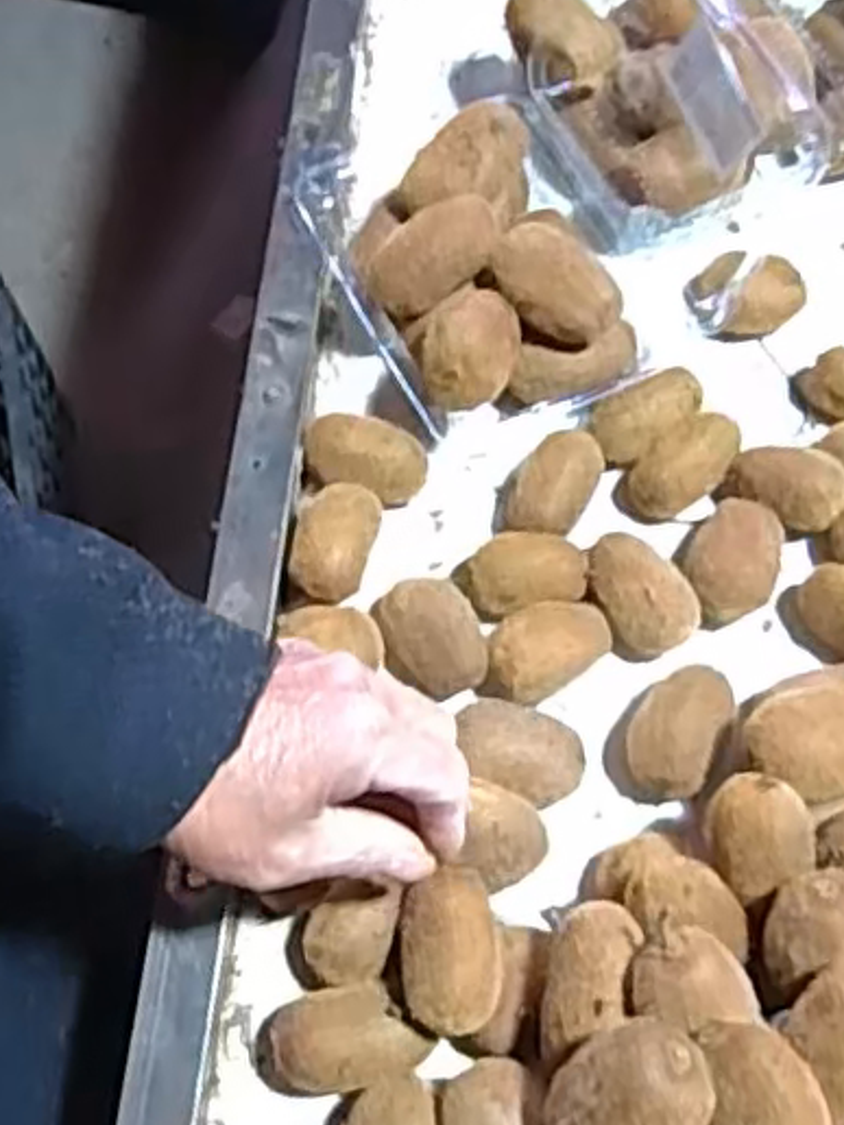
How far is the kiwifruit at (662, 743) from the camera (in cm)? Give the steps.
Endpoints: (705, 665), (642, 803)
Physical span: about 6.6 cm
Span in the image = sqrt((705 - 642)^2 + (803 - 665)^2) = 152 px
Focal length: about 1250 px
Distance from the camera = focal length * physical span / span in the image = 1250 * 6.6 / 152 = 54.3 cm
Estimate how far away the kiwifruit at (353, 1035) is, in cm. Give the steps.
Endpoints: (259, 1075), (408, 1024)
Physical span: about 6.1 cm
Span in the image = sqrt((408 - 259)^2 + (1075 - 1024)^2) = 157 px
Distance from the camera = focal length * physical span / span in the image = 1250 * 6.1 / 157 = 48.6 cm
